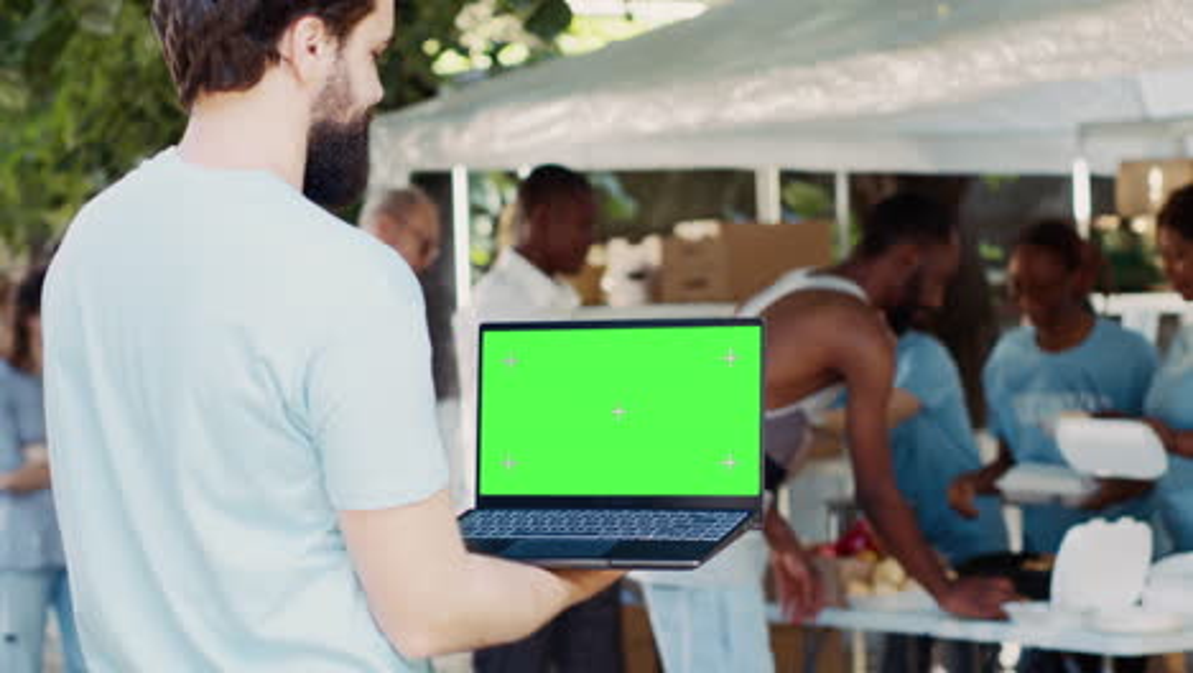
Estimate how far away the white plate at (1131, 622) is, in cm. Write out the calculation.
Edge pixels: (1086, 621), (1187, 621)
Actual span ≈ 20.8 cm
Apparent span = 1187 - 1086 = 101 px
Focal length ≈ 2170 px
Depth = focal length * actual span / apparent span = 2170 * 20.8 / 101 = 446.9 cm
